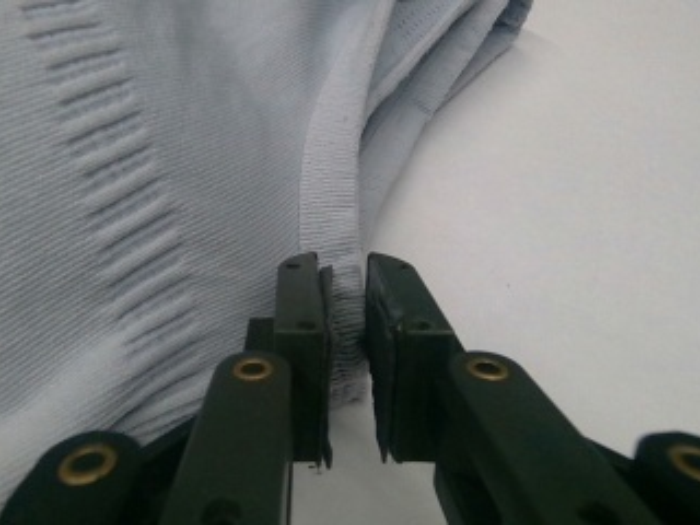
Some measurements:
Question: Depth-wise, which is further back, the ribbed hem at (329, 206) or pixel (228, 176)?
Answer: ribbed hem at (329, 206)

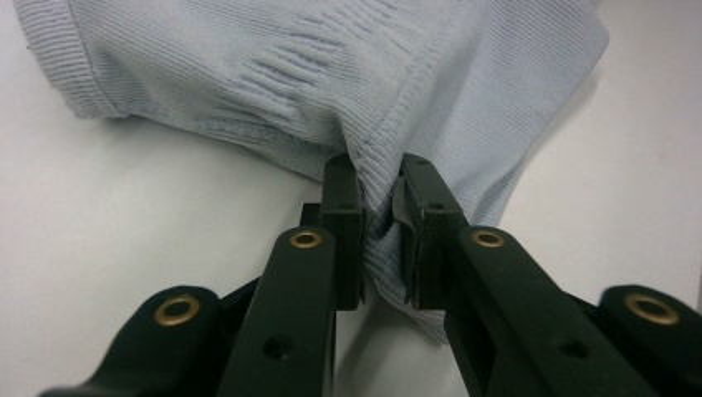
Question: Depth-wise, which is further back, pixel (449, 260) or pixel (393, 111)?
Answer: pixel (393, 111)

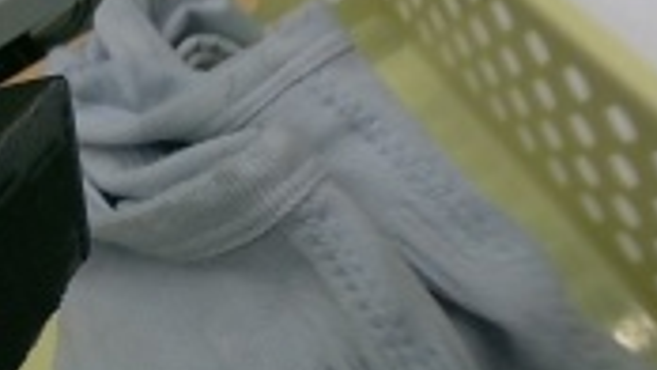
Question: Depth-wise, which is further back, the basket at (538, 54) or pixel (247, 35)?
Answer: pixel (247, 35)

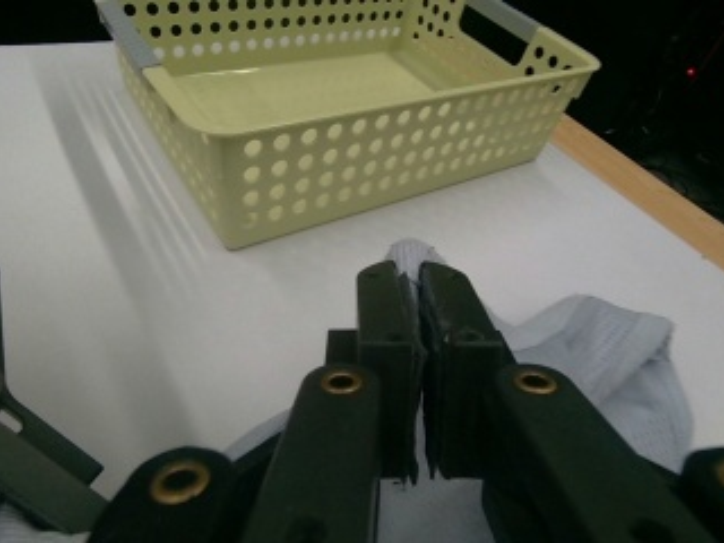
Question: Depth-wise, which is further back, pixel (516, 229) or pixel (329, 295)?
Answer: pixel (516, 229)

